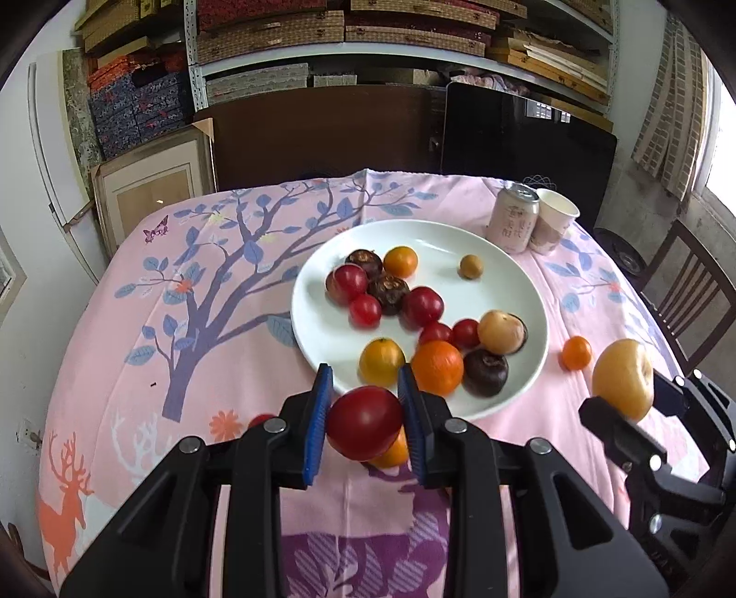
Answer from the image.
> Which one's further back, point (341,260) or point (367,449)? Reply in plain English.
Depth comparison of point (341,260) and point (367,449): the farther is point (341,260).
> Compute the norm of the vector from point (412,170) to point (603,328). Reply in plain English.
The vector from point (412,170) to point (603,328) has a length of 95.7 centimeters.
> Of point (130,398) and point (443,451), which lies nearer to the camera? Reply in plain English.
Of point (130,398) and point (443,451), the camera is closer to point (443,451).
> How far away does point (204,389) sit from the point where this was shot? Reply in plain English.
The photo places point (204,389) at a depth of 22.7 centimeters.
